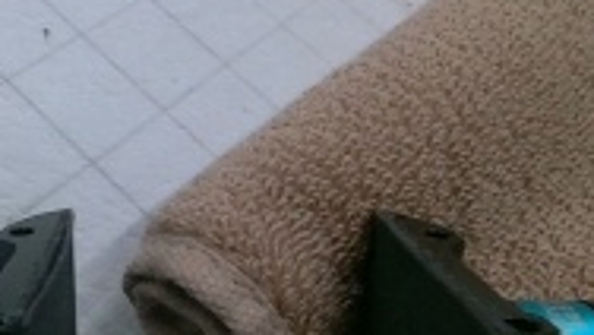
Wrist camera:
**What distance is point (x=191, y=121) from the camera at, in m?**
0.135 m.

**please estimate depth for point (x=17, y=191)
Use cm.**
11.2 cm.

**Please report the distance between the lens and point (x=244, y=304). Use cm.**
8.6 cm.

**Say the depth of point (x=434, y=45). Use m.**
0.124 m.

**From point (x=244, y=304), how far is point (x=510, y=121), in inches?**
2.2 in.

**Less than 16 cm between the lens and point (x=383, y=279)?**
Yep.

